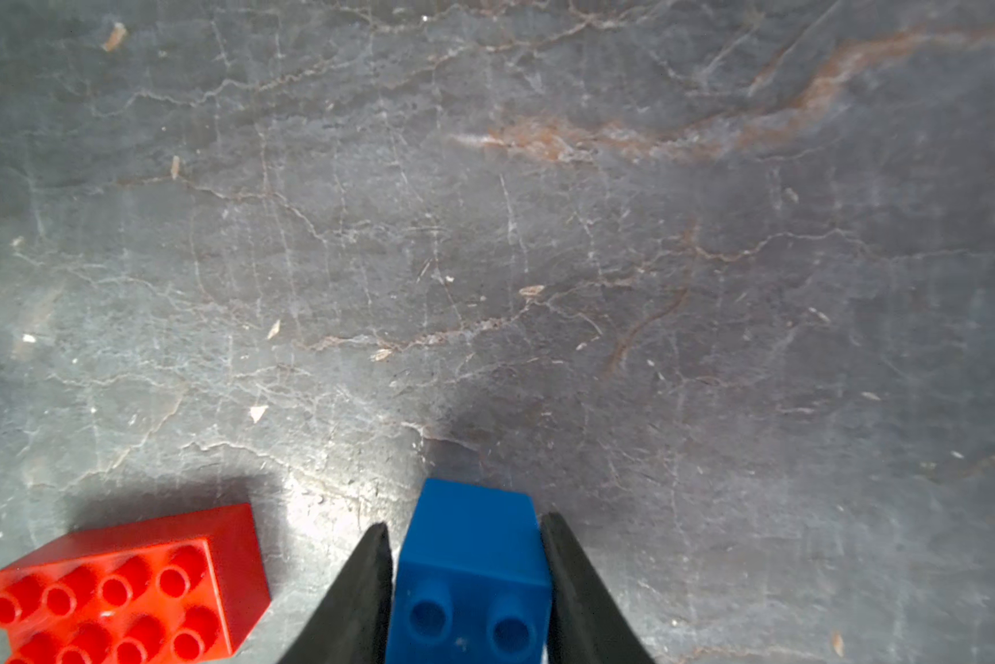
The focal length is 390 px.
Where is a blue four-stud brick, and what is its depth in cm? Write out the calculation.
Position in the image: (473, 587)
Opposite edges: (396, 582), (551, 603)
Span in pixels = sqrt((551 - 396)**2 + (603 - 582)**2) = 156 px
Physical span ~ 3.1 cm
Depth = focal length * physical span / span in pixels = 390 * 3.1 / 156 = 7.8 cm
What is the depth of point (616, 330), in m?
0.112
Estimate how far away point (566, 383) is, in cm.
11.3
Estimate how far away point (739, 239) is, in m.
0.108
